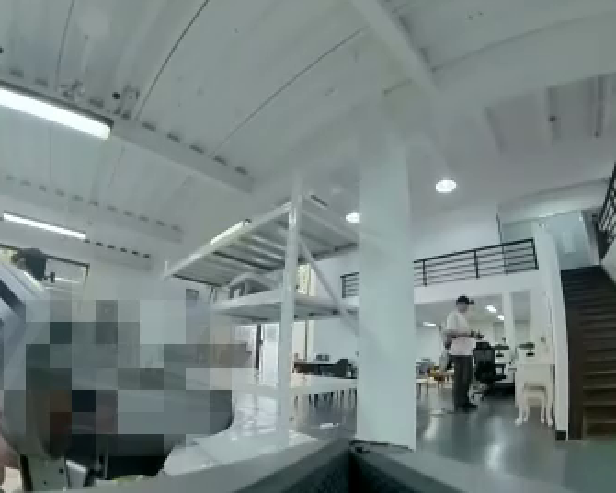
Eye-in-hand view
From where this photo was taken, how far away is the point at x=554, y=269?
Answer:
Estimated at 87.1in.
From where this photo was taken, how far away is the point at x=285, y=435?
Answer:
Estimated at 38.0in.
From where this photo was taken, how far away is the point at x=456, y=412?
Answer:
Estimated at 127.8in.
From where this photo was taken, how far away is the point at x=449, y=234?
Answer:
Estimated at 286.1in.
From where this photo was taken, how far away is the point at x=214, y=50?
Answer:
Estimated at 64.1in.
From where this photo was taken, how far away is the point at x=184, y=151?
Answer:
Estimated at 97.0in.
